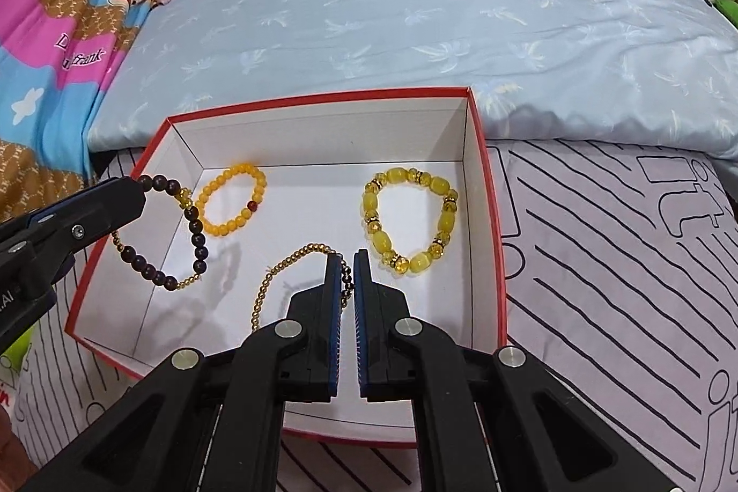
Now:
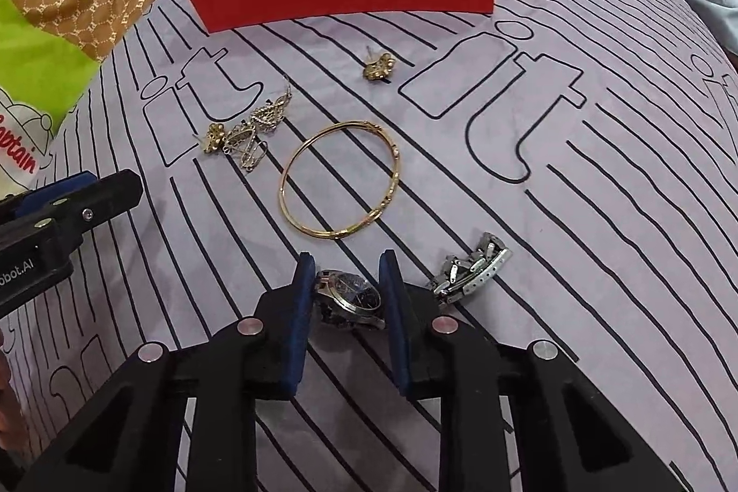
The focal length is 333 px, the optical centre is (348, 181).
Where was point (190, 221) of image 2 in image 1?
out of view
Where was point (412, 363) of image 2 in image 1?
on the gripper
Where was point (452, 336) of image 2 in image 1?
on the gripper
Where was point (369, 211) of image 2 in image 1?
out of view
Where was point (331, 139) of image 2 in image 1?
out of view
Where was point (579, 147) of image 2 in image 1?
out of view
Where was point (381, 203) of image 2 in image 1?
out of view
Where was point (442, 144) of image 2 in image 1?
out of view
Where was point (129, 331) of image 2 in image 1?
out of view
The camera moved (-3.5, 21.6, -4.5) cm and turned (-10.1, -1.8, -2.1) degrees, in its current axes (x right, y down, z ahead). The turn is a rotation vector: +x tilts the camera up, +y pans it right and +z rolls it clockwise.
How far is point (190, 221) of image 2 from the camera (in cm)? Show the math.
Same point in image 1: out of view, so can't triangulate
Estimated depth ≈ 15.9 cm
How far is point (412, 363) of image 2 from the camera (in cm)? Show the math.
Same point in image 1: it moves with the camera, so can't triangulate
Estimated depth ≈ 6.6 cm
